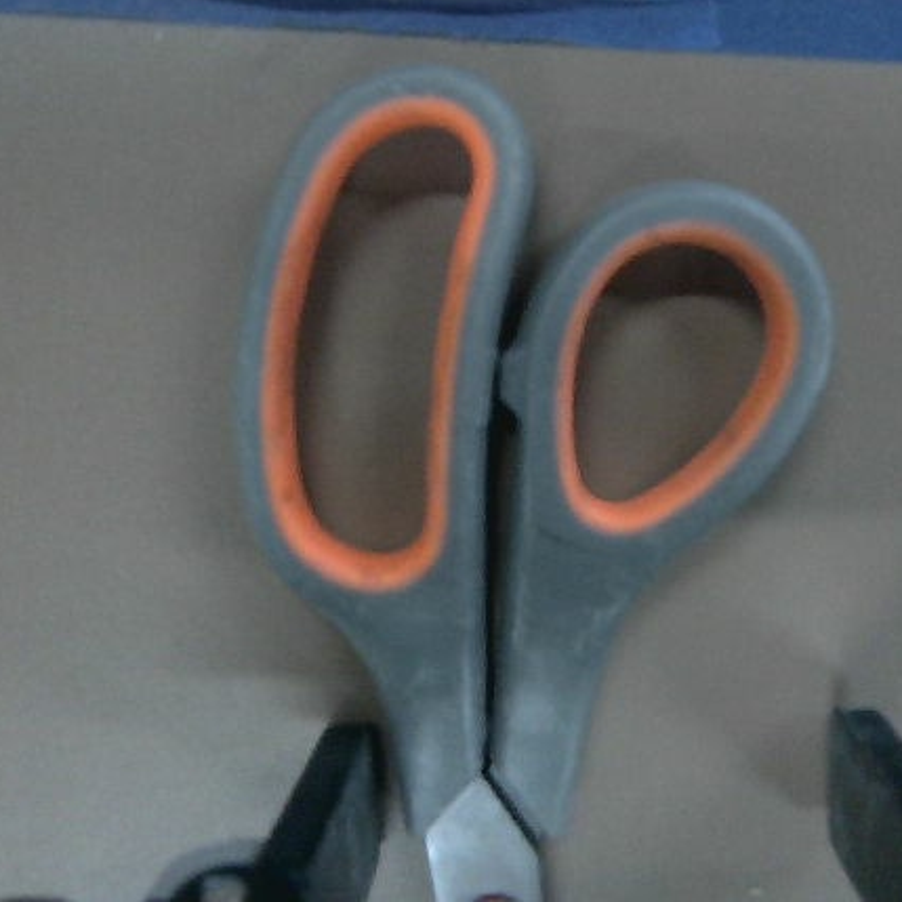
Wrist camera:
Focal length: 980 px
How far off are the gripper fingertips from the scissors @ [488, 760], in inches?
1.0 in
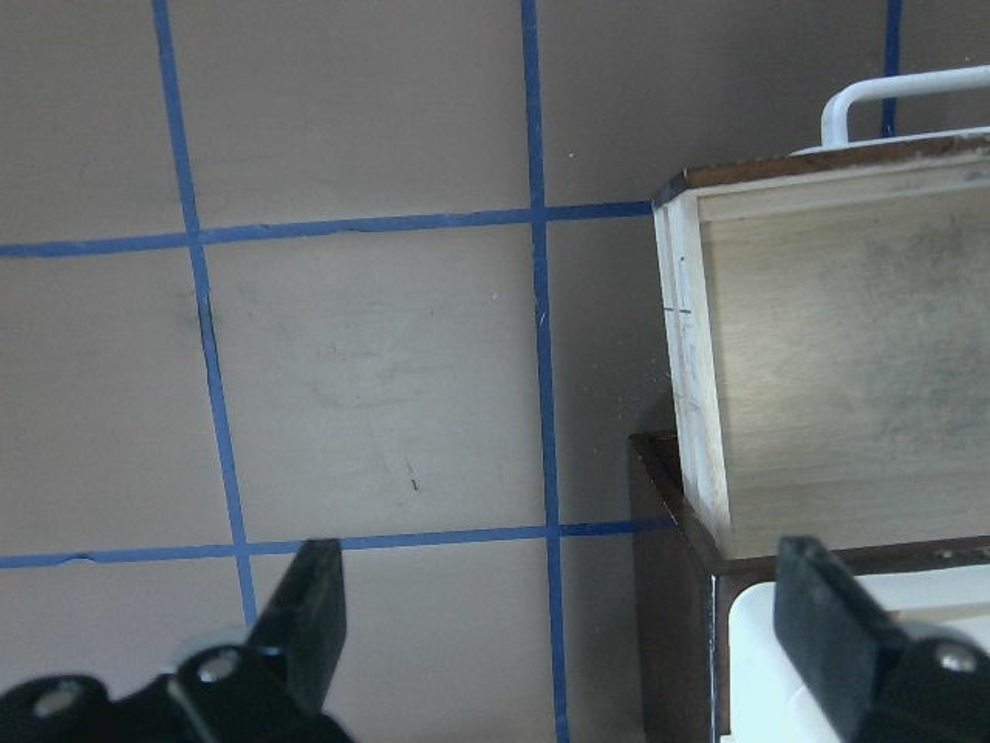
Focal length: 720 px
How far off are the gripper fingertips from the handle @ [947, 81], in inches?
13.0 in
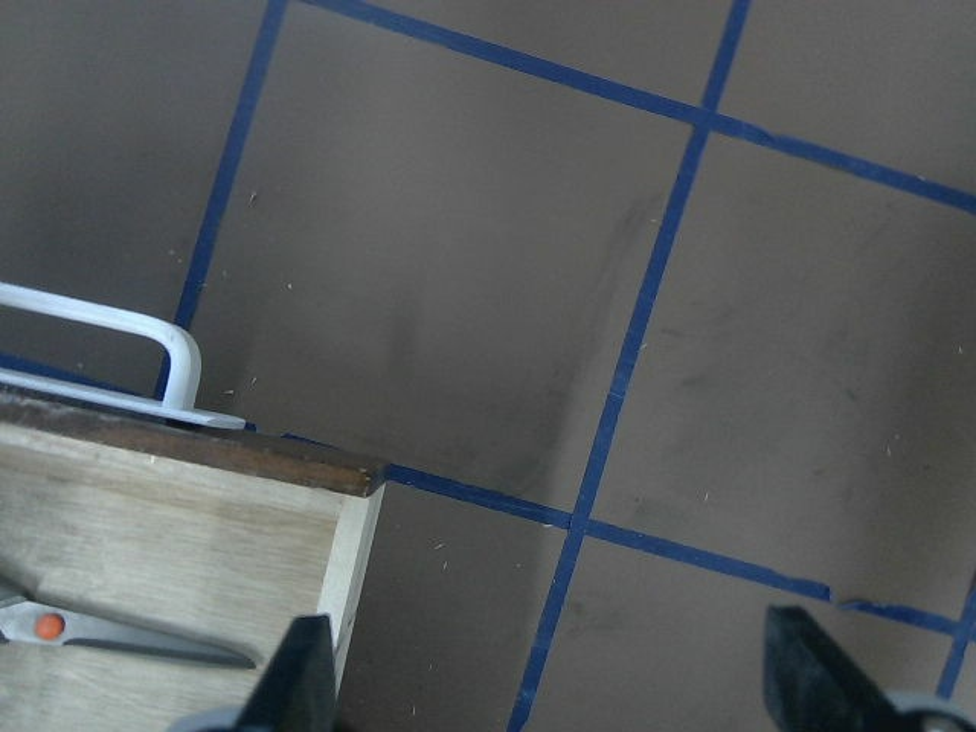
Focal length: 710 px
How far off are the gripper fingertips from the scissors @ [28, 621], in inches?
9.1 in
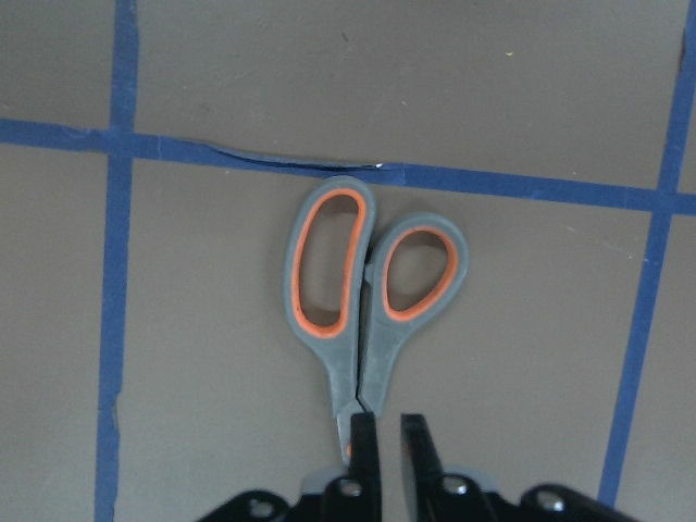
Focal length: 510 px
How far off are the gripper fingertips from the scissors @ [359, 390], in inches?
2.7 in
